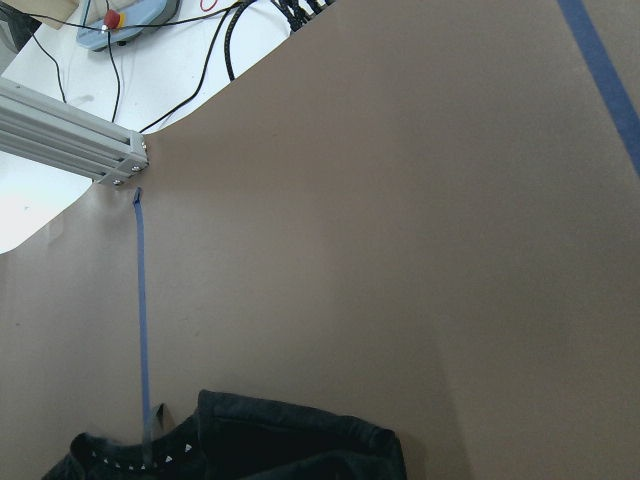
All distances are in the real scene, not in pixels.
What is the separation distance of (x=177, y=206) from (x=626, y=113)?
1.158 feet

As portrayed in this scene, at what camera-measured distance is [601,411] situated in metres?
0.205

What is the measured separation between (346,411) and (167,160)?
30.3 centimetres

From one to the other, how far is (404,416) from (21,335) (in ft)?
1.751

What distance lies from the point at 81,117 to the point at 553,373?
1.377ft

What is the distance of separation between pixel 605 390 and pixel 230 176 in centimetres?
30.3

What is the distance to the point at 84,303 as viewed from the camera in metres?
0.501

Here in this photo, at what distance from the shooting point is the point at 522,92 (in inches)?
10.11

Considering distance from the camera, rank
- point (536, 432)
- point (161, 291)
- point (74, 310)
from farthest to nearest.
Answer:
point (74, 310) > point (161, 291) > point (536, 432)

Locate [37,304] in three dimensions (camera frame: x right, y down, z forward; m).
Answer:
(-0.352, 0.082, 0.572)

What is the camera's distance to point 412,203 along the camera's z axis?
0.284 m

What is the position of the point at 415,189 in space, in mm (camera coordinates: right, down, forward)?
(58, -30, 285)

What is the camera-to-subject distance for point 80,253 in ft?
1.736

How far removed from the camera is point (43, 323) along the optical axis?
0.551 meters

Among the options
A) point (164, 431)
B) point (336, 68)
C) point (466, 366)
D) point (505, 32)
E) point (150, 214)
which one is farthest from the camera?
point (150, 214)

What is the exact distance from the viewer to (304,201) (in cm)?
33.8

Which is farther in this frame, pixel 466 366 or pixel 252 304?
pixel 252 304

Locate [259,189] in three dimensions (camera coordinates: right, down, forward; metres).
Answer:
(-0.049, -0.039, 0.370)

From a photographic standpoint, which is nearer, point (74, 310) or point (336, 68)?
point (336, 68)

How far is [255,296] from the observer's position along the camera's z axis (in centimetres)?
34.8

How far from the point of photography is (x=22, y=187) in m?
0.962

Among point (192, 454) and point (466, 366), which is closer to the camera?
point (466, 366)

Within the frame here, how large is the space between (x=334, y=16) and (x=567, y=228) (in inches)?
9.44
